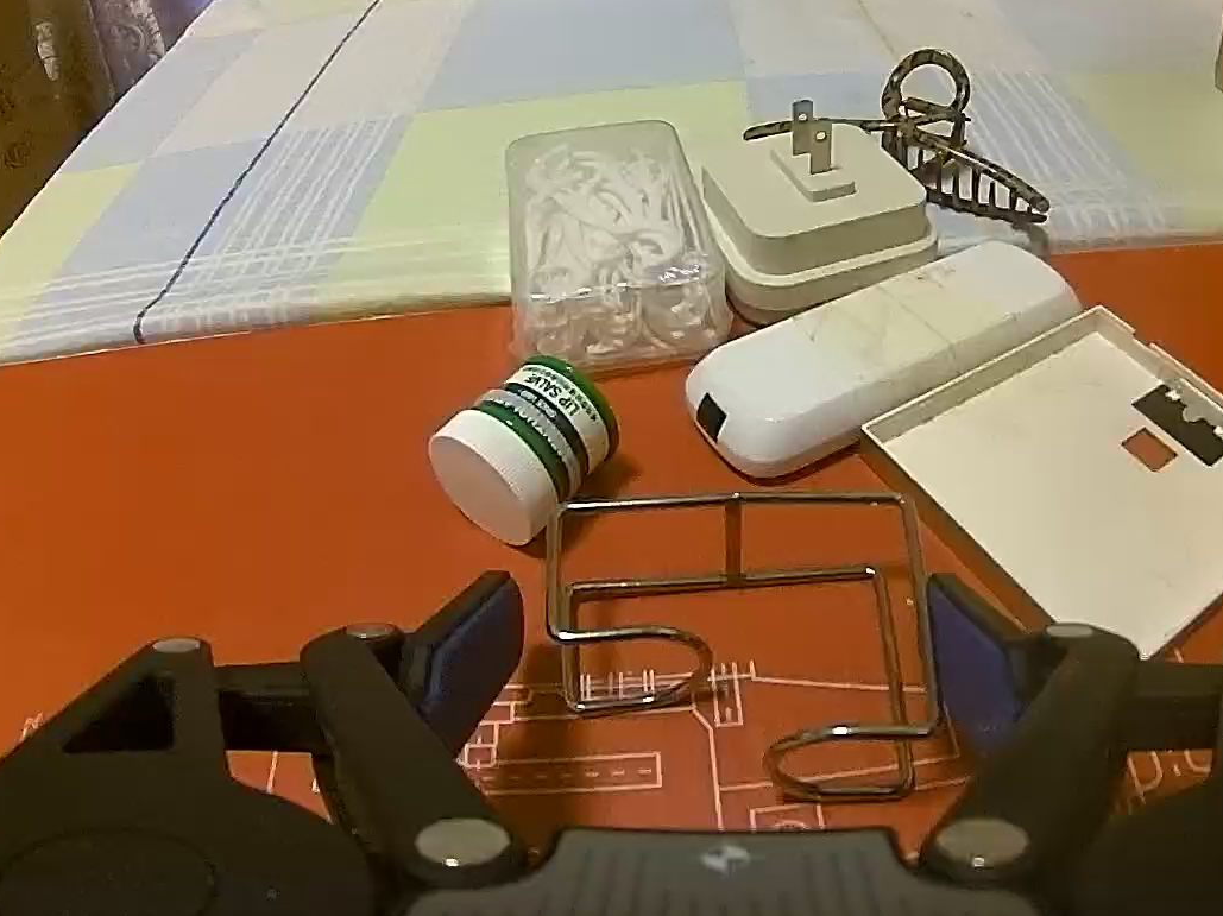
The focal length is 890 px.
(1) If this photo were printed and then turned round through a half circle, which side would the plug adapter be on, right or left?
Solution: left
(2) Sweeping your eyes across the image from right to left, which do you reach first, the plug adapter or the lip salve jar?
Solution: the plug adapter
(3) Which side of the image, right or left, is farther from the white case at pixel <867, 367>?
Solution: left
